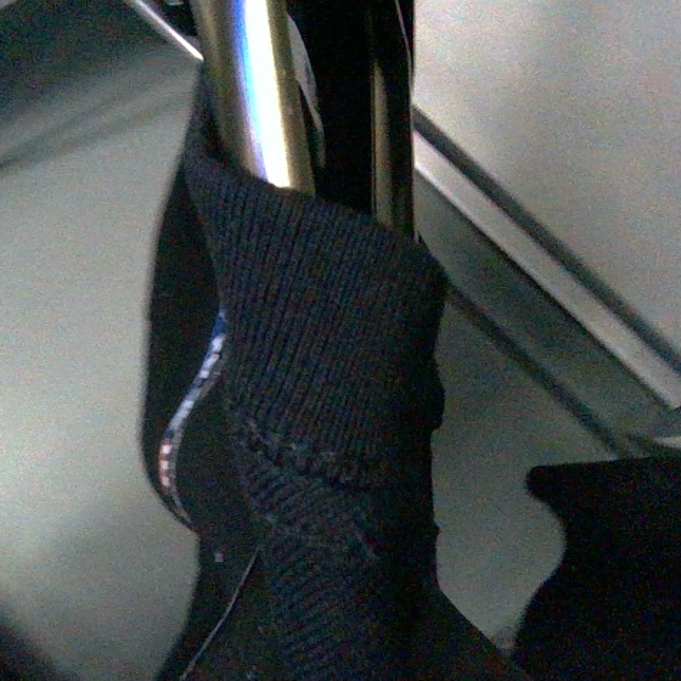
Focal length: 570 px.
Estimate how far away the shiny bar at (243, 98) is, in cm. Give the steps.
Real size ~ 1.1 cm
Edge pixels: (214, 103), (297, 89)
Apparent size = sqrt((297 - 214)**2 + (103 - 89)**2) = 84 px
Distance = focal length * real size / apparent size = 570 * 1.1 / 84 = 7.5 cm
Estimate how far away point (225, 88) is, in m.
0.08
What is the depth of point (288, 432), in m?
0.06
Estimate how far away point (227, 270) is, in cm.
6.5
